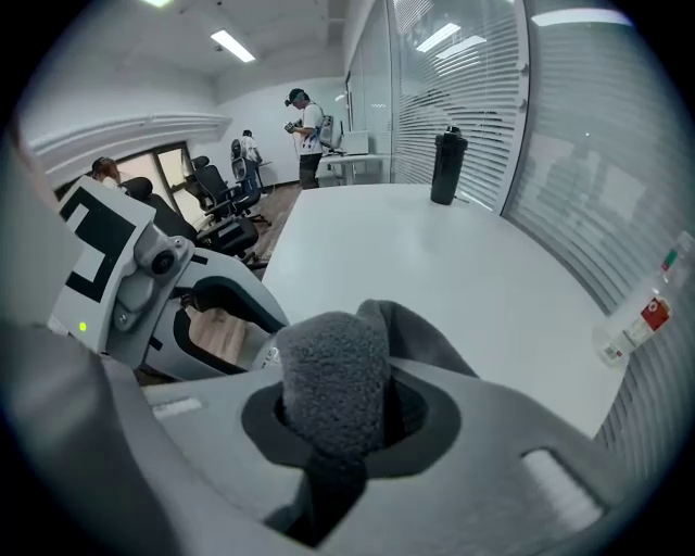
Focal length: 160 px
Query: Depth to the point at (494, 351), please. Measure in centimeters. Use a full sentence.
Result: The camera is separated from the point at (494, 351) by 13.8 cm.
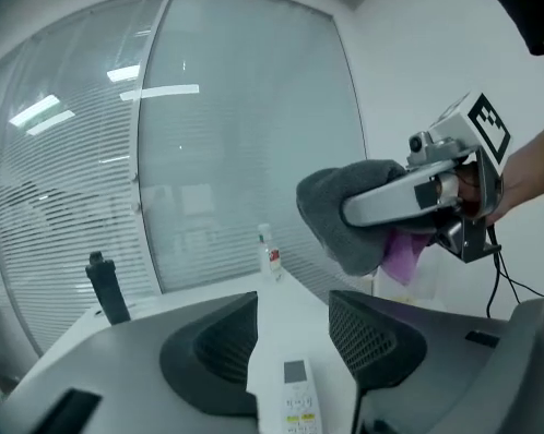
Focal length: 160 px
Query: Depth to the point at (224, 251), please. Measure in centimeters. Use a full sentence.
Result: The camera is separated from the point at (224, 251) by 65.1 cm.
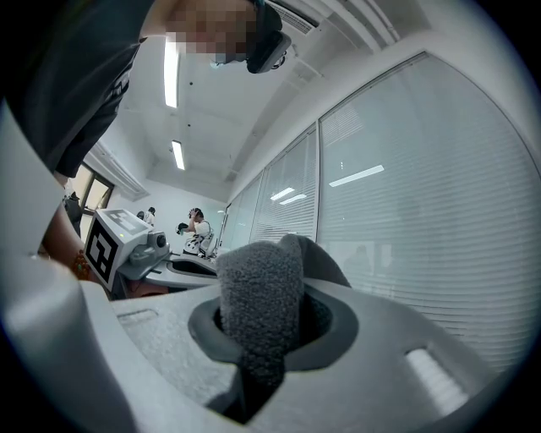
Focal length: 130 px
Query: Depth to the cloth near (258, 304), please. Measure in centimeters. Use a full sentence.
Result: The camera is separated from the cloth near (258, 304) by 6.3 cm.
